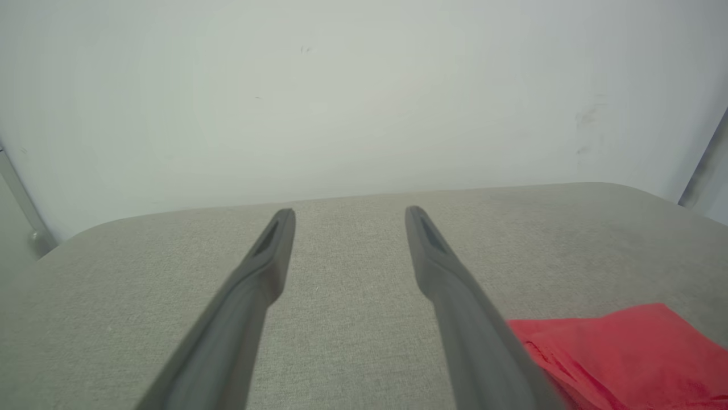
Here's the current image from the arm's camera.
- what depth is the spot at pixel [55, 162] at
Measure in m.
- 0.59 m.
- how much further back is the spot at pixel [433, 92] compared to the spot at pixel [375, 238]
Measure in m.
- 0.27 m.
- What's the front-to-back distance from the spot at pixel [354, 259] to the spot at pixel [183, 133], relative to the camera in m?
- 0.27 m.
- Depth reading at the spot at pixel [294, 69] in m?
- 0.58 m.
